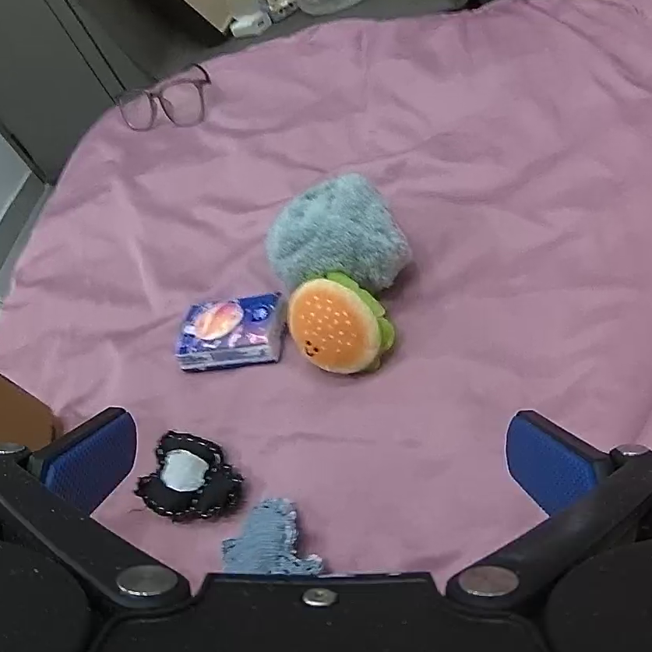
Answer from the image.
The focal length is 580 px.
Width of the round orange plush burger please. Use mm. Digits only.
63
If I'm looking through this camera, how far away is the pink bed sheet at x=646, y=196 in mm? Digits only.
324
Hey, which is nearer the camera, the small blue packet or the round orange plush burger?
round orange plush burger
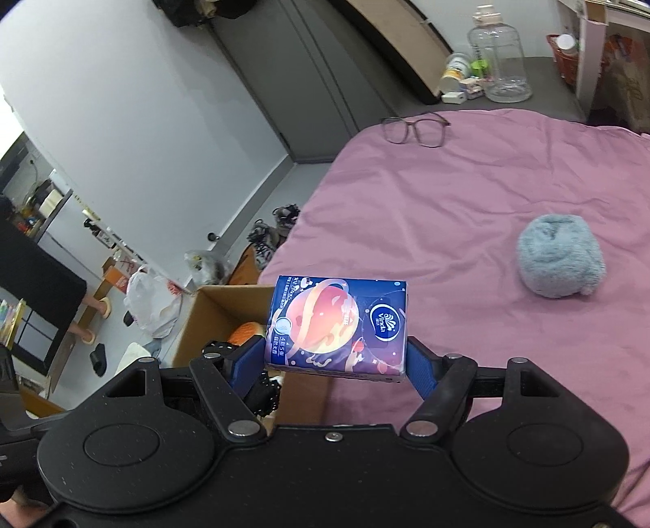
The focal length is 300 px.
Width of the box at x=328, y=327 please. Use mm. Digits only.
62
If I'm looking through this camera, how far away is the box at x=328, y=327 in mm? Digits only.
130
